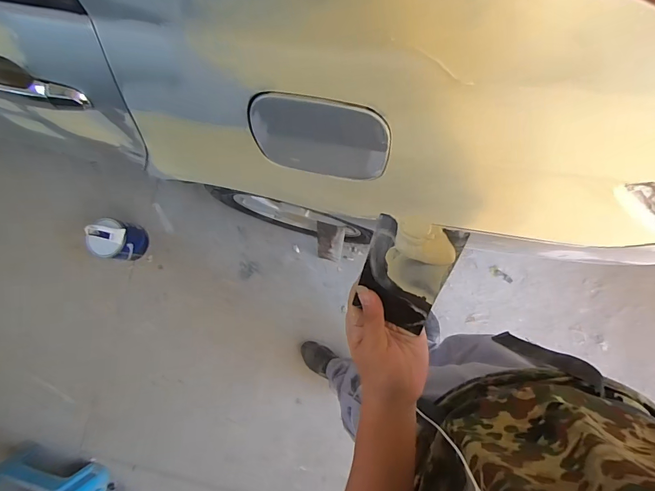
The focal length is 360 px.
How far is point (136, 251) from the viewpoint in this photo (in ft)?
4.292

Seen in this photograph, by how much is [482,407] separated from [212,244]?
4.218 ft

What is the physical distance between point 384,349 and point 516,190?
33.1 cm

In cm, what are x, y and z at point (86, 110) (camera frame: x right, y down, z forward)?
(-35.7, -20.0, 53.0)

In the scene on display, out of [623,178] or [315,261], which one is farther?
[315,261]

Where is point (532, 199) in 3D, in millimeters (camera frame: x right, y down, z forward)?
(299, -67, 521)

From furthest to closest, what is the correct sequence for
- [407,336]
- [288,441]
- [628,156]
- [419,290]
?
[288,441] > [628,156] > [407,336] > [419,290]

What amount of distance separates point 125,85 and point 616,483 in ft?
2.111

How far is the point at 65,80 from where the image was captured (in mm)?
500

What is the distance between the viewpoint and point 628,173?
0.448m

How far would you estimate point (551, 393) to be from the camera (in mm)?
395

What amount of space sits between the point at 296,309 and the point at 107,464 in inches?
34.82

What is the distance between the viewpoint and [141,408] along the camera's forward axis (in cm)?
140.0

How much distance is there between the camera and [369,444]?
1.196ft

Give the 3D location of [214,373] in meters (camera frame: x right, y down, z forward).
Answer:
(-0.454, 0.519, 1.446)

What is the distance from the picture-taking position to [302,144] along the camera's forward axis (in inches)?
19.22

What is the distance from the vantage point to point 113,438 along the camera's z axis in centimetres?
133.4

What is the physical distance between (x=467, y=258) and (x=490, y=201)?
0.825m

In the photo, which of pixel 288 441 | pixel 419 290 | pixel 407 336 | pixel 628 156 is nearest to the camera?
pixel 419 290

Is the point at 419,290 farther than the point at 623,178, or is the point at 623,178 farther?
the point at 623,178

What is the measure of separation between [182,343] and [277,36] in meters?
1.357

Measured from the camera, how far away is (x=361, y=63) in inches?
14.84

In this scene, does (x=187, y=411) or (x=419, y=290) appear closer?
(x=419, y=290)
